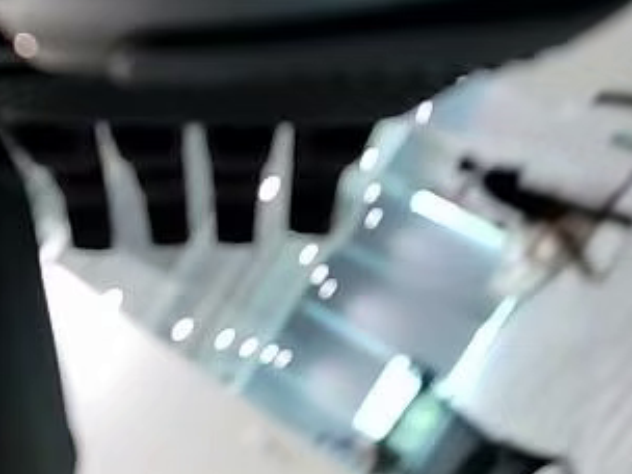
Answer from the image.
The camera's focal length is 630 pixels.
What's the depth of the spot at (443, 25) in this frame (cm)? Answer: 5.9
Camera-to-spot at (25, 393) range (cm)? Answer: 7.5
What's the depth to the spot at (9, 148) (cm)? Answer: 7.2
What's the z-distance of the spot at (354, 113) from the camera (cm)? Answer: 7.7
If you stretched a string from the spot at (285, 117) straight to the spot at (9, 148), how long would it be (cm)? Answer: 3.4
